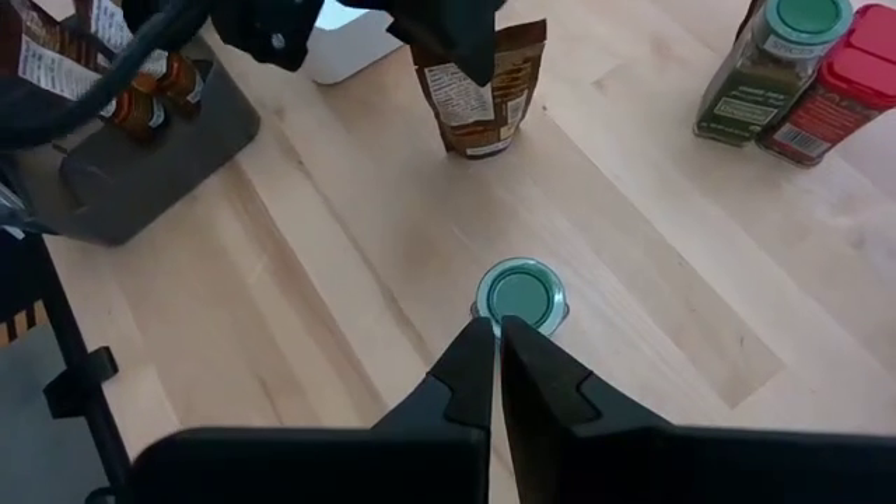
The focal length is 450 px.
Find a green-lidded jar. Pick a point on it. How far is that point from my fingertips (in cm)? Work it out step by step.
Where the fingertips would meet: at (493, 331), depth ≈ 10.9 cm
Green-lidded jar: at (521, 297), depth ≈ 22.7 cm
Forward = object depth − fingertip depth = 22.7 − 10.9 = 11.8 cm
Right of the fingertips ≈ 2.6 cm
Down from the fingertips ≈ 0.3 cm
Straight-line distance = √(forward² + right² + down²) = √(11.8² + 2.6² + 0.3²) = 12.1 cm
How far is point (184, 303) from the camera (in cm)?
36.7
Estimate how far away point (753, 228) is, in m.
0.33
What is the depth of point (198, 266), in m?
0.38
